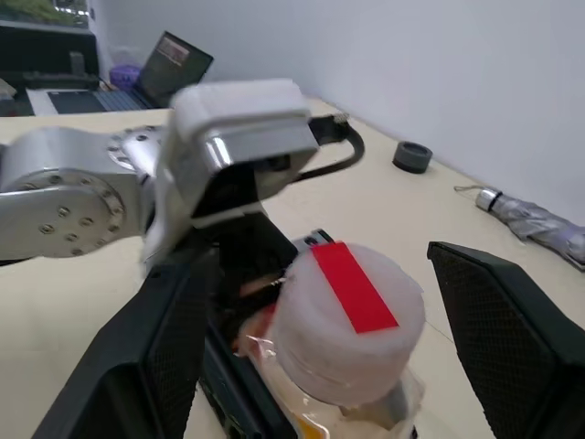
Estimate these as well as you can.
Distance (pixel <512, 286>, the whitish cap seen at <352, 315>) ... 4.0 cm.
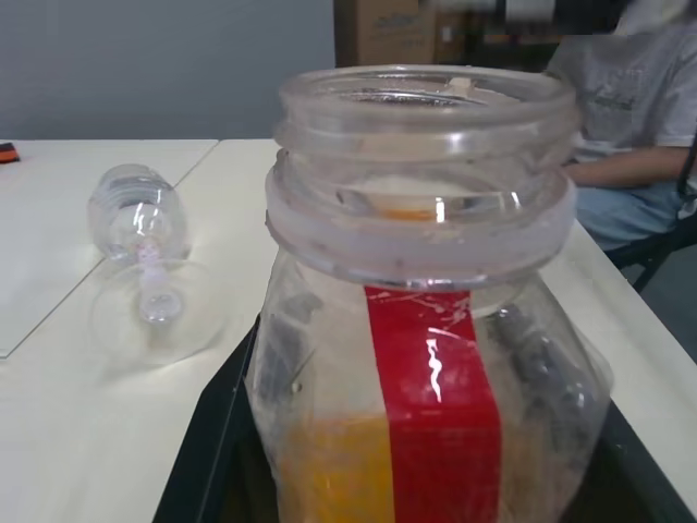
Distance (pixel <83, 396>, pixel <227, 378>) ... 21.4 cm.
